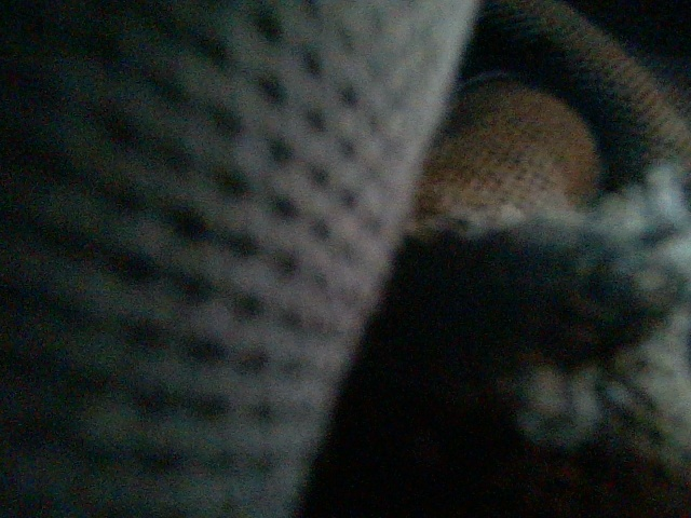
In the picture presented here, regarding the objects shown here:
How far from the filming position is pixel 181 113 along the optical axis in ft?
0.142

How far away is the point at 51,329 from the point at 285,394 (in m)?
0.028

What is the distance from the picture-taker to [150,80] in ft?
0.134

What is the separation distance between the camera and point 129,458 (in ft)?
0.142

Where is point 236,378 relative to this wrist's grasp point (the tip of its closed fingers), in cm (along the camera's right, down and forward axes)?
(-2.1, -0.9, -5.0)

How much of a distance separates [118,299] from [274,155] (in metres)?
0.023

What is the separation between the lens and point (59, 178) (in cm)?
3.9

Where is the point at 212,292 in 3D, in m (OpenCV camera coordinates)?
(-0.015, 0.003, 0.047)

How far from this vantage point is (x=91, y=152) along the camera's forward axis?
1.55 inches

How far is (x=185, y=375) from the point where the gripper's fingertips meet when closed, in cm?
6.1

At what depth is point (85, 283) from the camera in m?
0.040

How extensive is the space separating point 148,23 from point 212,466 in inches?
1.86

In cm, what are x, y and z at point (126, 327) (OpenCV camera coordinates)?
(-2.2, 0.6, 4.3)

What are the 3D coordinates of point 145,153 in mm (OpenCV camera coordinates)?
(-20, -11, 42)

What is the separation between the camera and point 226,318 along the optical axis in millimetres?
48

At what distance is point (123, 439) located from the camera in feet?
0.140

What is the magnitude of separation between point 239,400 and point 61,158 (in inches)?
1.24

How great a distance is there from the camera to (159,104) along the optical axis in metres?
0.042

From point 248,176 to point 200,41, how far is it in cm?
1.4
